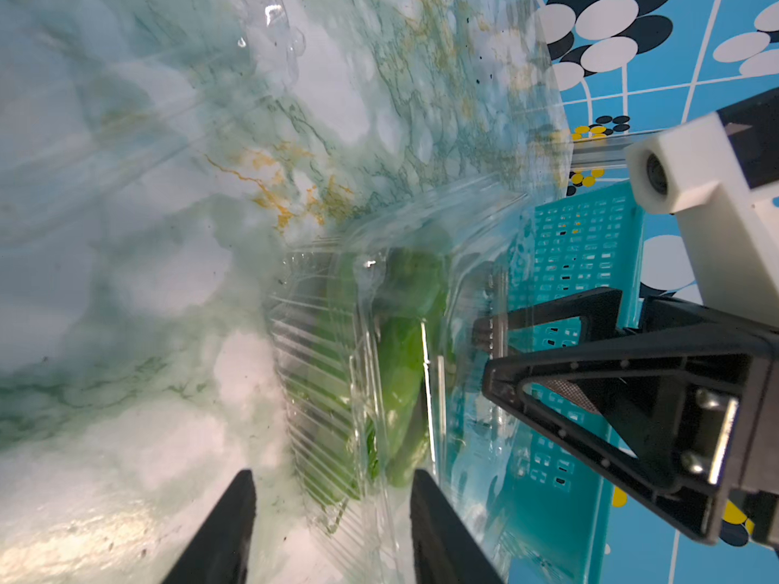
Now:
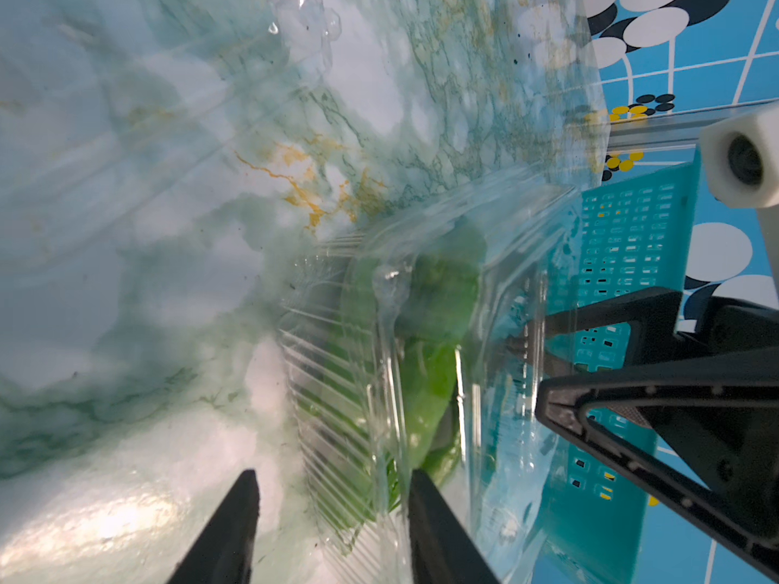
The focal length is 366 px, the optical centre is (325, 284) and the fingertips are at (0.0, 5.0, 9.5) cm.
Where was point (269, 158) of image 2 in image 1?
[239, 162]
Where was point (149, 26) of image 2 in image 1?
[124, 38]
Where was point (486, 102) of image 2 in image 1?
[450, 118]
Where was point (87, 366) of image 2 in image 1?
[57, 351]
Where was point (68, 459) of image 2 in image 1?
[36, 441]
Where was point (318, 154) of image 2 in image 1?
[285, 159]
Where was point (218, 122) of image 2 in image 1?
[187, 124]
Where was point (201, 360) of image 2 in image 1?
[171, 350]
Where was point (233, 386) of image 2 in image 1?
[202, 377]
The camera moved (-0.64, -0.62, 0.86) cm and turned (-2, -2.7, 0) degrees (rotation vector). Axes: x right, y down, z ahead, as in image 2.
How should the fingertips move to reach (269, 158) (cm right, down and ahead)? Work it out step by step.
Same point in image 1: (239, 162)
Lens distortion: small
Corrected for the turn = (239, 162) rotated by (2, 2.7, 0) degrees = (256, 149)
Shift in x = 256 − 269 = -13 px
Pixels from centre = 256 − 325 = -69 px
Depth = (focal length × move right − pixels from centre × move ahead) ÷ shift = (366 × (-0.64) − (-69) × 0.86) ÷ (-13) = (-234.24 − (-59.34)) ÷ (-13) = -174.9 ÷ (-13) = 13.5 cm
Right of the camera ≈ -2.1 cm
Down from the camera ≈ -4.3 cm
From the fingertips = (right, down, depth) − fingertips = (-2.1, -4.3, 13.5) − (0.0, 5.0, 9.5) = (-2.1, -9.3, 4.0) cm
Between the fingers? no
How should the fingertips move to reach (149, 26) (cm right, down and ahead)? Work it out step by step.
Same point in image 1: (124, 38)
Lens distortion: small
Corrected for the turn = (124, 38) rotated by (2, 2.7, 0) degrees = (141, 25)
Shift in x = 141 − 149 = -8 px, too small to triangulate
Depth ≈ 9.4 cm
Right of the camera ≈ -4.6 cm
Down from the camera ≈ -6.2 cm
From the fingertips = (right, down, depth) − fingertips = (-4.6, -6.2, 9.4) − (0.0, 5.0, 9.5) = (-4.6, -11.2, -0.1) cm
Between the fingers? no
